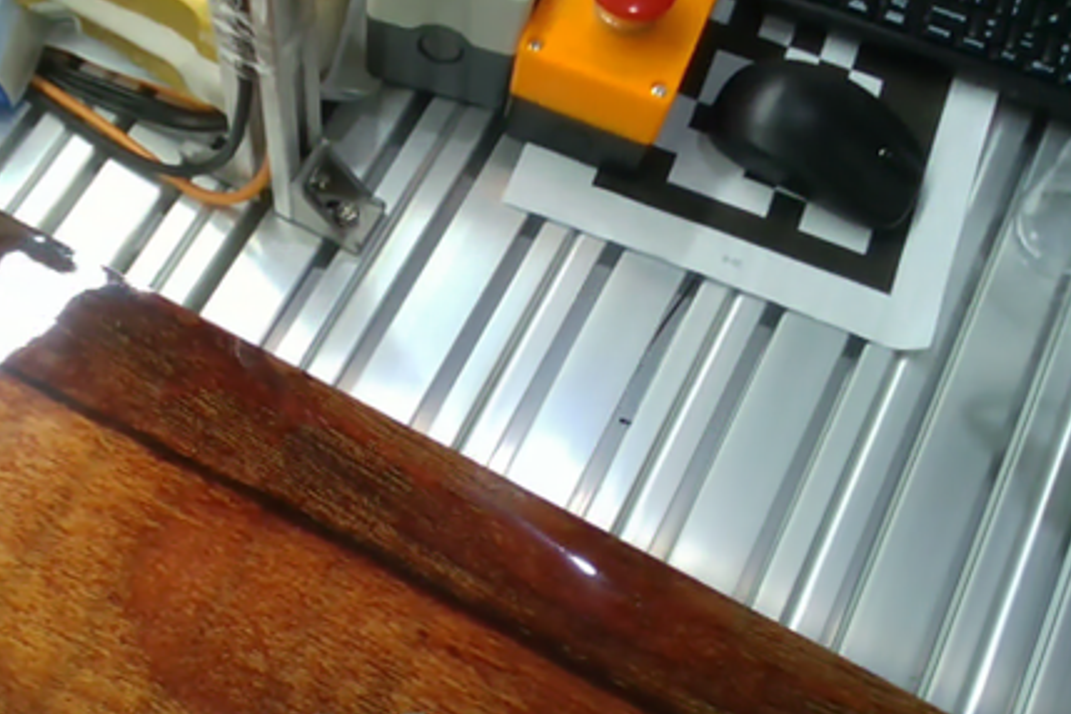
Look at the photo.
[INFO] the mouse width (cm): 5.6
[INFO] physical length of the mouse (cm): 10.3
[INFO] the mouse distance from viewpoint (cm): 52.8
